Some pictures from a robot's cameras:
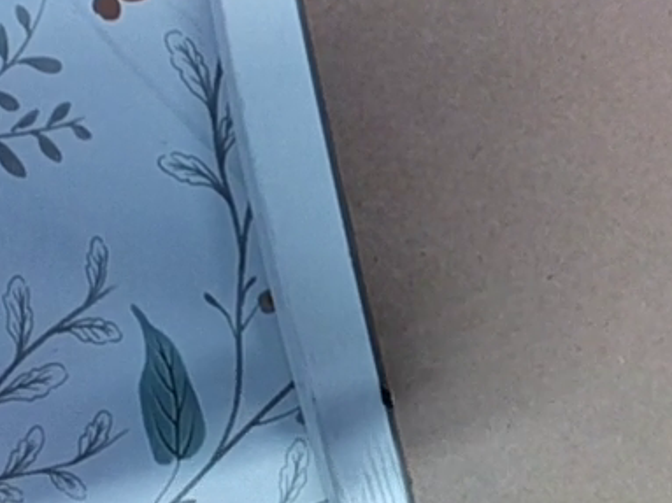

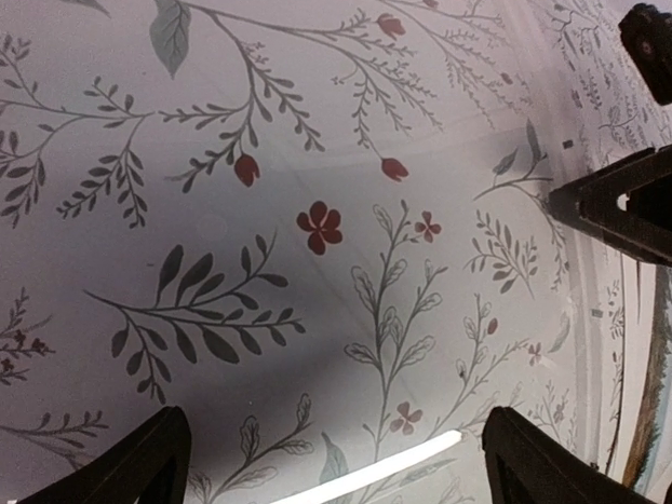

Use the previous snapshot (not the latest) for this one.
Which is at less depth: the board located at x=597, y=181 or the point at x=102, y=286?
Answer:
the point at x=102, y=286
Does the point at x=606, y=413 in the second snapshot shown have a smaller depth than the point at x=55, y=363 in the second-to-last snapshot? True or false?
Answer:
false
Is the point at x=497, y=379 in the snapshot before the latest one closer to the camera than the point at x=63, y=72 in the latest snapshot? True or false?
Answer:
false
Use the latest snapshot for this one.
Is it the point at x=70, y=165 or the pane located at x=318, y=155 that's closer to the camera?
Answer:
the point at x=70, y=165
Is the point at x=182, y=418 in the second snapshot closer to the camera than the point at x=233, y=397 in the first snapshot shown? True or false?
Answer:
true
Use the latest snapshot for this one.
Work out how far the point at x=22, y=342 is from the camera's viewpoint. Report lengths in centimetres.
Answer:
7.9 cm
